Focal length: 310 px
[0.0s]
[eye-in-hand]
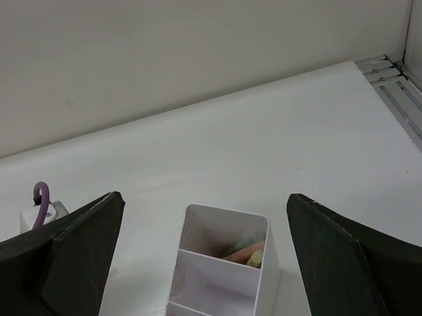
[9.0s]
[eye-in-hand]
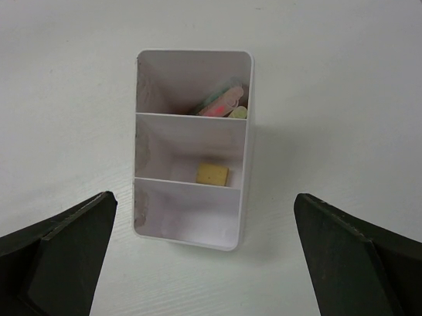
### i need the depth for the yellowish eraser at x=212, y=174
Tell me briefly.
Estimated at 32.4 centimeters.

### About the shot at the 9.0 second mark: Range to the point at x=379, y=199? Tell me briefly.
Depth: 30.5 centimeters.

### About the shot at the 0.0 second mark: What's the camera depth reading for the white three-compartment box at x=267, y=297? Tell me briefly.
Estimated at 33.1 centimeters.

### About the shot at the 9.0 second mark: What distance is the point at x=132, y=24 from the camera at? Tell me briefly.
The depth is 42.5 centimeters.

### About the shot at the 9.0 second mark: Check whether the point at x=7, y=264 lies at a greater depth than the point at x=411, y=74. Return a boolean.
False

